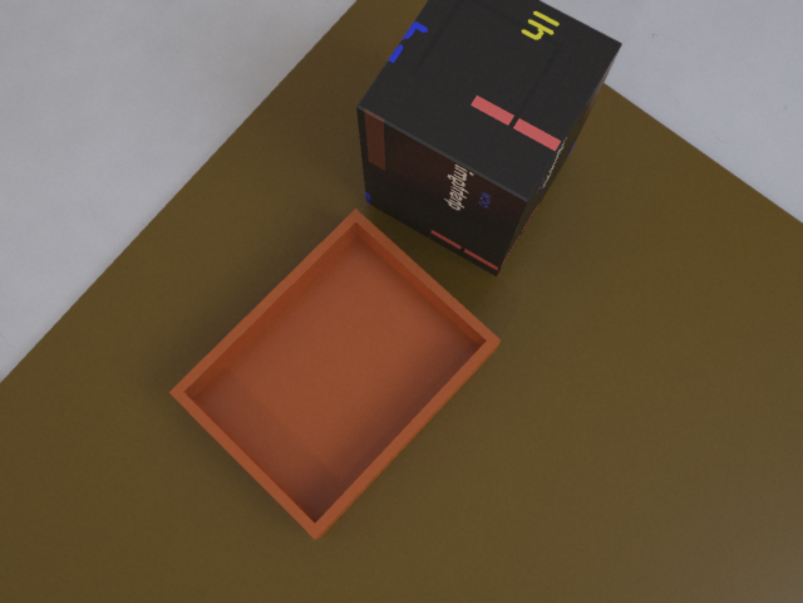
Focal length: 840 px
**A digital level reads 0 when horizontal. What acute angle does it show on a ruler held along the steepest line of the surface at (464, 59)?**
0 deg.

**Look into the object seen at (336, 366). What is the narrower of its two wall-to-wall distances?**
3 in.

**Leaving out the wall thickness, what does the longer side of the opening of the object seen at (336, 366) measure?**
4 in.

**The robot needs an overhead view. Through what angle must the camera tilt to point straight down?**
14 deg.

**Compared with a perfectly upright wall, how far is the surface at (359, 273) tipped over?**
90 deg.

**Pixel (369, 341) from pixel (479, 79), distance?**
5 in.

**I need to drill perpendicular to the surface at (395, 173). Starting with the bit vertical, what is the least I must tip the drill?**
90 deg.

